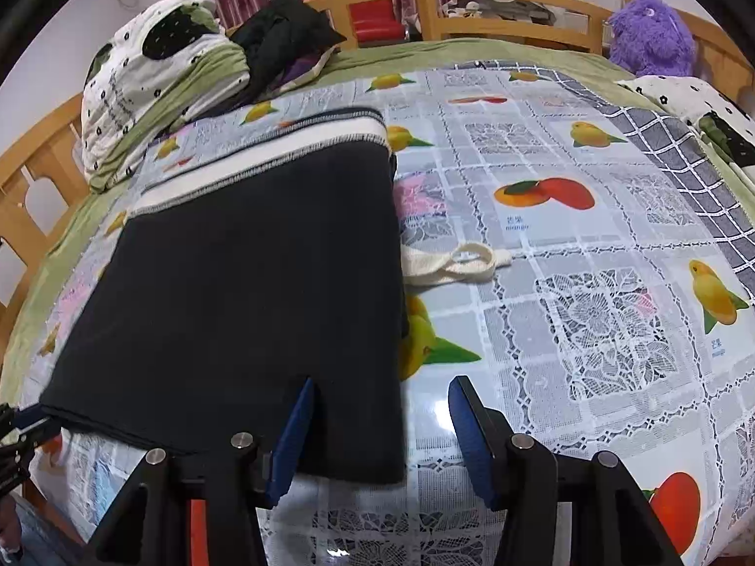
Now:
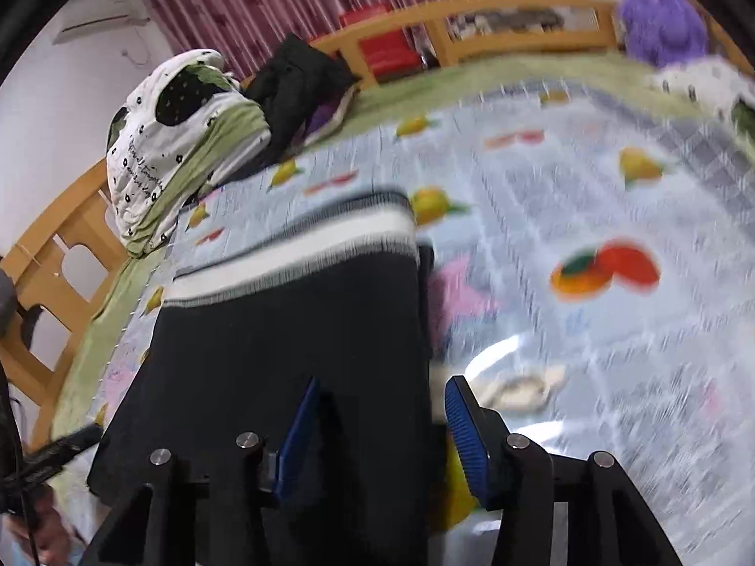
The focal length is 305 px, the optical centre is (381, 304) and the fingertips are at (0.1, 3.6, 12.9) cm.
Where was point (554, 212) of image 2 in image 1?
[505, 155]
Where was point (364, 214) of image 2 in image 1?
[345, 121]
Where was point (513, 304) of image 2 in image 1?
[459, 209]
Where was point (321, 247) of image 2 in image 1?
[303, 145]
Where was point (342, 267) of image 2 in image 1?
[324, 153]
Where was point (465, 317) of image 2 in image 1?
[418, 212]
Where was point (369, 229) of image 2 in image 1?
[350, 130]
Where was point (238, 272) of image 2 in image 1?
[214, 173]
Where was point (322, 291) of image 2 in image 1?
[302, 179]
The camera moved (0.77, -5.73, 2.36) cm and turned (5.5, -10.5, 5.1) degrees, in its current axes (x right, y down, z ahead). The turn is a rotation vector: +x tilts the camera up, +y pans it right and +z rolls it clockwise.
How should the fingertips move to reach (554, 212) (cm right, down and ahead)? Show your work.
Same point in image 1: (505, 155)
Lens distortion: too large to triangulate
Depth ≈ 21.8 cm
Right of the camera ≈ 14.6 cm
Down from the camera ≈ -7.7 cm
From the fingertips = (right, down, depth) - fingertips = (14.6, -7.7, 21.8) - (0.1, 3.6, 12.9) = (14.5, -11.3, 8.9) cm
Between the fingers? no
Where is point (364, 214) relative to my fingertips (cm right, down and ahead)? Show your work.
Same point in image 1: (345, 121)
Lens distortion: too large to triangulate
Depth ≈ 18.1 cm
Right of the camera ≈ -1.0 cm
Down from the camera ≈ -5.5 cm
From the fingertips = (right, down, depth) - fingertips = (-1.0, -5.5, 18.1) - (0.1, 3.6, 12.9) = (-1.1, -9.1, 5.2) cm
Between the fingers? no
